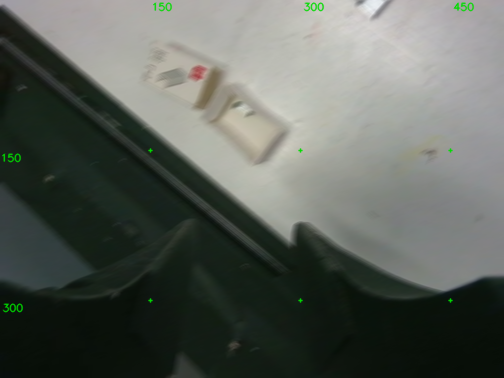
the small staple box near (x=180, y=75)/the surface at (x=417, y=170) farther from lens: The small staple box near (x=180, y=75).
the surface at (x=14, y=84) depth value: 30.6 centimeters.
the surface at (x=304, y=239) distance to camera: 11.8 centimeters.
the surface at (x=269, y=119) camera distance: 21.3 centimeters.
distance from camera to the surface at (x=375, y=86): 18.4 centimeters.
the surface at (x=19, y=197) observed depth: 34.2 centimeters.
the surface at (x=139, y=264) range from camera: 8.9 centimeters.
